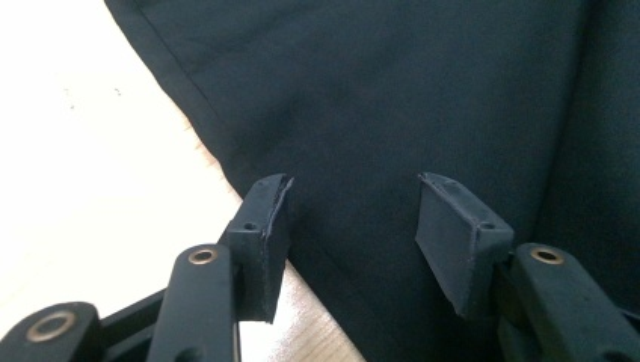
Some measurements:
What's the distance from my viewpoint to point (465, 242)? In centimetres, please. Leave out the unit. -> 7.3
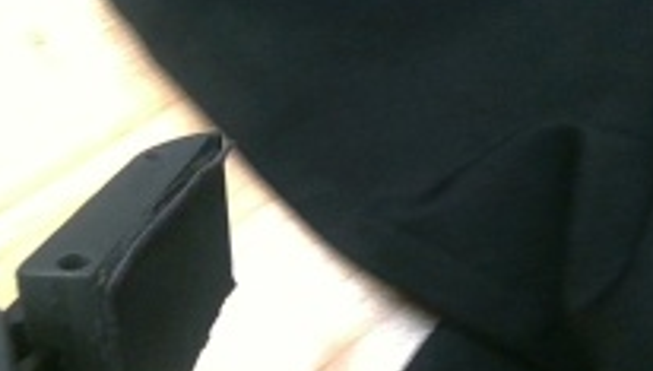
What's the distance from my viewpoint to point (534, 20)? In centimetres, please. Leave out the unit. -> 15.3
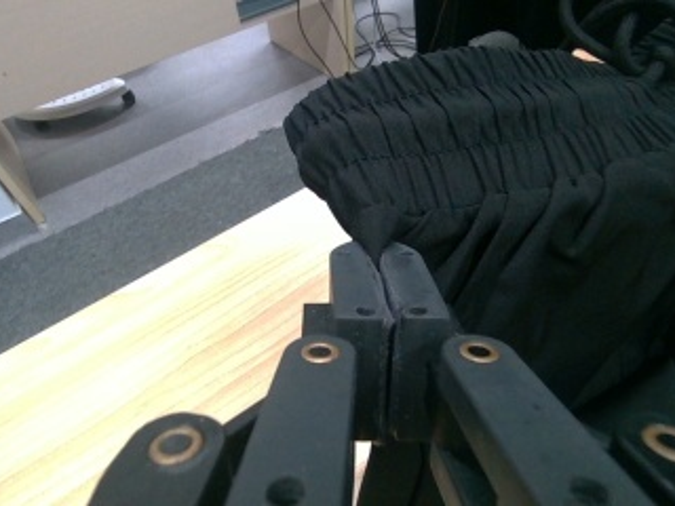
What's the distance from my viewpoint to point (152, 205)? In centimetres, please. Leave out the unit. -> 131.6
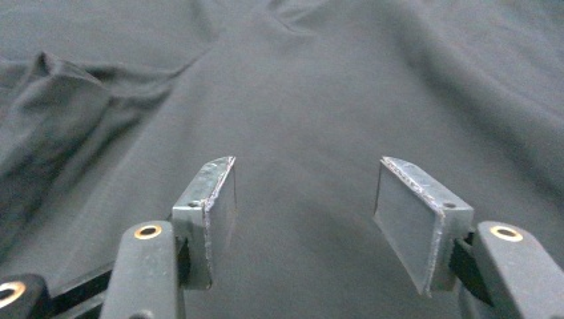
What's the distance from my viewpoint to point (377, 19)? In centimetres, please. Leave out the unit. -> 20.2
